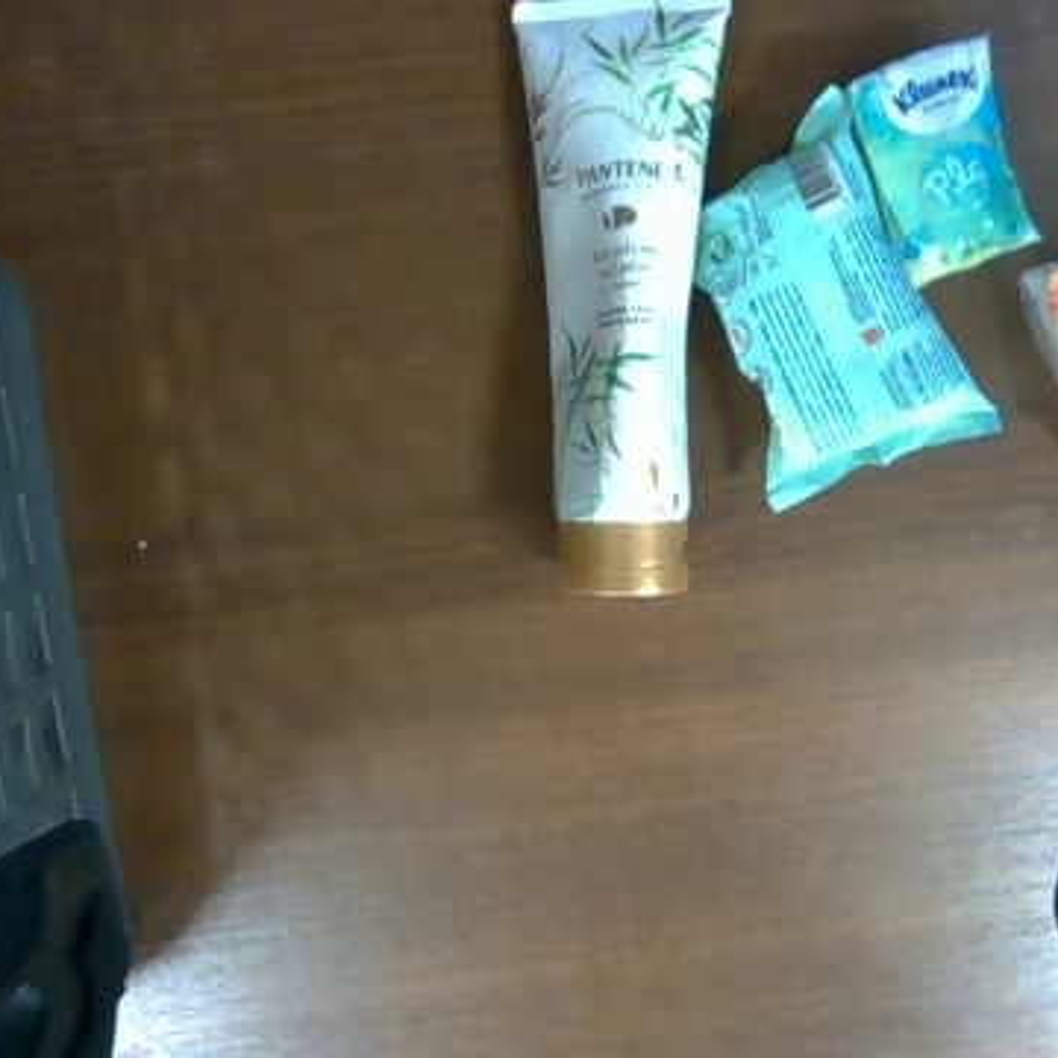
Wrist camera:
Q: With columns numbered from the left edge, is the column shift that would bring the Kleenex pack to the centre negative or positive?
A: negative
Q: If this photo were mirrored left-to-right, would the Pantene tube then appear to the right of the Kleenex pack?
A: yes
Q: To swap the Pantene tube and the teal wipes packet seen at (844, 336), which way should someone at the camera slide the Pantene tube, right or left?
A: right
